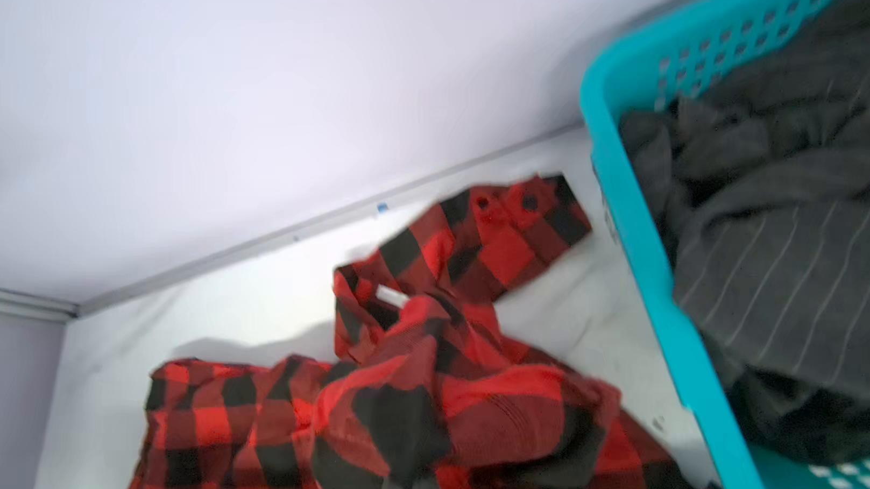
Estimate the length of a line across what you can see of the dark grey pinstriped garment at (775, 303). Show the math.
Physical size: about 21.2 cm
Edge pixels: (775, 54), (775, 448)
Size in the image = 448 - 54 = 394 px
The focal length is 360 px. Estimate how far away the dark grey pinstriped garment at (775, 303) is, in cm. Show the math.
Depth = focal length * physical size / size in the image = 360 * 21.2 / 394 = 19.4 cm
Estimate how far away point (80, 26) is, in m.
0.224
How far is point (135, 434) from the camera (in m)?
0.482
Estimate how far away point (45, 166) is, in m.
0.335
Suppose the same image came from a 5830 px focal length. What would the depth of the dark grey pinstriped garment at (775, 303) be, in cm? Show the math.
Depth = focal length * physical size / size in the image = 5830 * 21.2 / 394 = 313.7 cm
